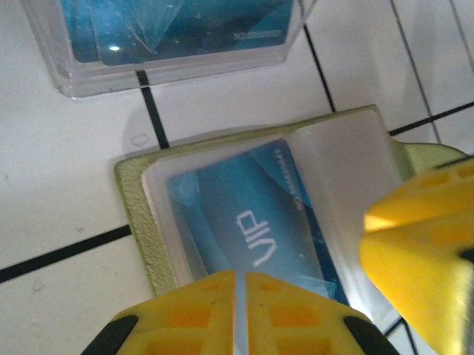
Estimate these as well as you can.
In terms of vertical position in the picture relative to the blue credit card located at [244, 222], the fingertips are further down.
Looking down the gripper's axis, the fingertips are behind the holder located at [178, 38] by 5.0 centimeters.
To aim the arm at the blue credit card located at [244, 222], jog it 0.2 centimeters right and 0.8 centimeters up.
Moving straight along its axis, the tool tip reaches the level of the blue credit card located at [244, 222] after 2.4 centimeters.
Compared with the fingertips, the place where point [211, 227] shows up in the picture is higher.
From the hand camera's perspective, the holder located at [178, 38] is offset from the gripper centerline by 7.1 centimeters up.
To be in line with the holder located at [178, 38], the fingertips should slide 2.3 centimeters left.
